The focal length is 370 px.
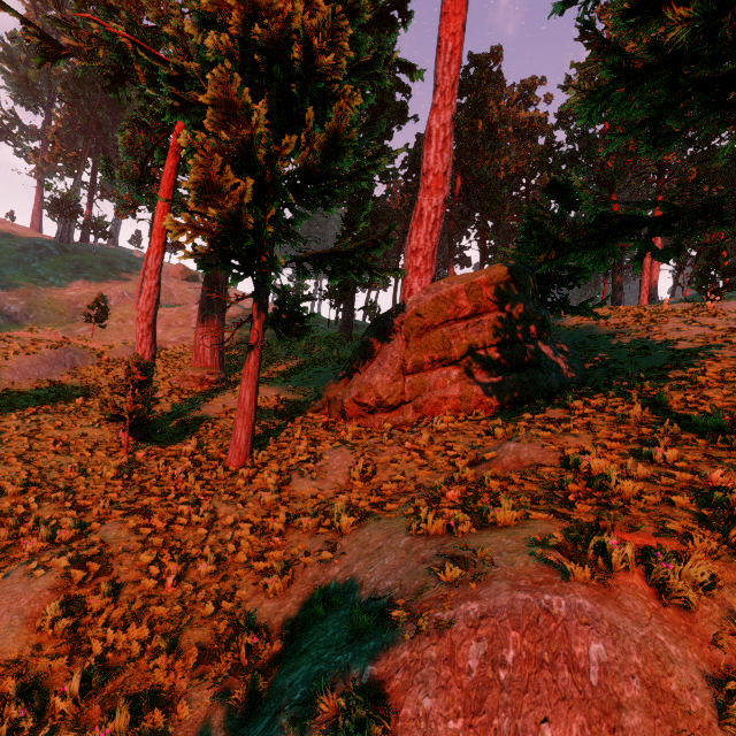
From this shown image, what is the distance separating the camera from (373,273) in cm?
1209

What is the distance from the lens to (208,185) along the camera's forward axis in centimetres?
903

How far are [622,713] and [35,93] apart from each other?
119977mm

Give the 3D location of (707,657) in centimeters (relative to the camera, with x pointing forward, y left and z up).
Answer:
(307, -284, -241)

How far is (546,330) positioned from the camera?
559 inches

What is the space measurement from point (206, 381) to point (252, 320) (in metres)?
12.5

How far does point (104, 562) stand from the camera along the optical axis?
6918 millimetres

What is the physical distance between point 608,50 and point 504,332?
306 inches

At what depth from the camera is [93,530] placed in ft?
26.2

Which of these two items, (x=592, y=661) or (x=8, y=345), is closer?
(x=592, y=661)

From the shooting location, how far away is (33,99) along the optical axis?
257 feet

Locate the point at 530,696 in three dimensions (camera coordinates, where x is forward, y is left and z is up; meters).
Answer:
(2.95, -1.31, -2.63)

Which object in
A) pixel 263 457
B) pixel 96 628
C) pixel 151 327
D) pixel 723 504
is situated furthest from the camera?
pixel 151 327

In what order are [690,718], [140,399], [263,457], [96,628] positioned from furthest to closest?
1. [140,399]
2. [263,457]
3. [96,628]
4. [690,718]

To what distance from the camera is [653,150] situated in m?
6.39

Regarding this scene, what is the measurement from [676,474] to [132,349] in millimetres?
31450

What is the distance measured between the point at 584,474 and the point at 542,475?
28.3 inches

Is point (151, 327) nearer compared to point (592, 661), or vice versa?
point (592, 661)

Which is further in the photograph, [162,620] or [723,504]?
[162,620]

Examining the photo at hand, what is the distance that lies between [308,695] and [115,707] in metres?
3.00

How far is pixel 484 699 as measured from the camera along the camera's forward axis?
3.01 meters

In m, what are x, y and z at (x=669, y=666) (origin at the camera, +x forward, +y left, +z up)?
(2.94, -2.41, -2.38)

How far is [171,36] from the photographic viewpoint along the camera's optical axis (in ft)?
53.8
